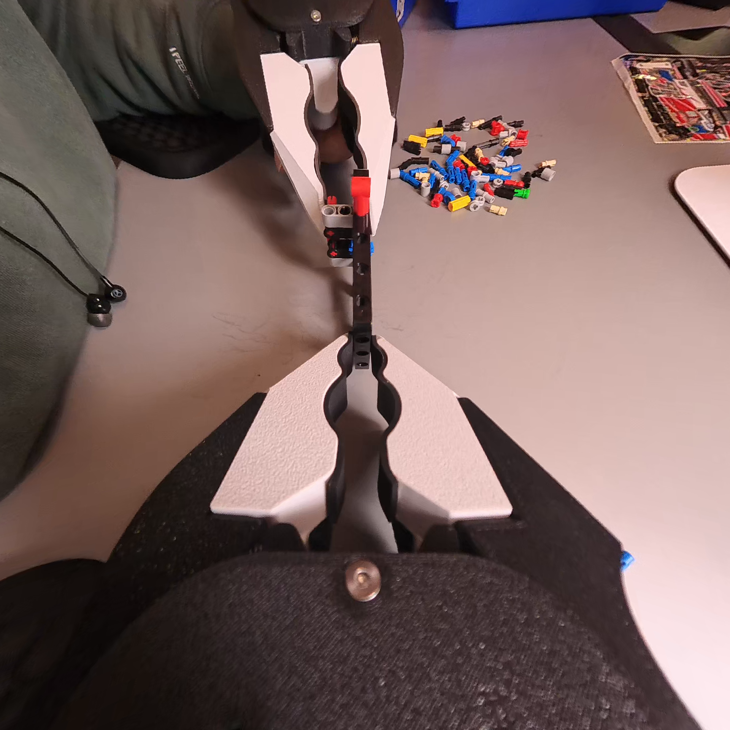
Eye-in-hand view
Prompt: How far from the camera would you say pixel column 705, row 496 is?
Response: 14.2 centimetres

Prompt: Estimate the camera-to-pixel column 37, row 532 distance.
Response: 15.1 centimetres

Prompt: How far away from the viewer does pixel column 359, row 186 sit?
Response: 13.4 centimetres

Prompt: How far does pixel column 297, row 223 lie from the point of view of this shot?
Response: 24.8 centimetres

